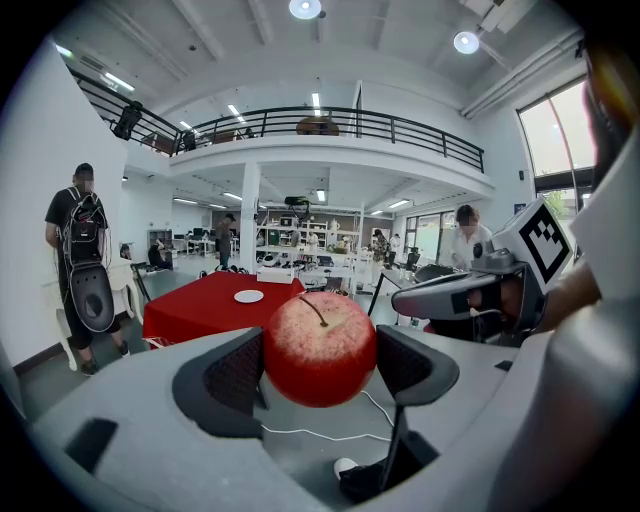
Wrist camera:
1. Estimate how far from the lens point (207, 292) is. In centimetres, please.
73.5 centimetres
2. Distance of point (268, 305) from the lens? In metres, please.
0.700 metres
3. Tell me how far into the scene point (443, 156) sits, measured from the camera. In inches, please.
94.6 inches
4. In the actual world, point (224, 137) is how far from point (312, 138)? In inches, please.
86.6 inches
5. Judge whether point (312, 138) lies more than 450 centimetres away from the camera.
No
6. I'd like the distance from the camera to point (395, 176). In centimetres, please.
316.6 centimetres
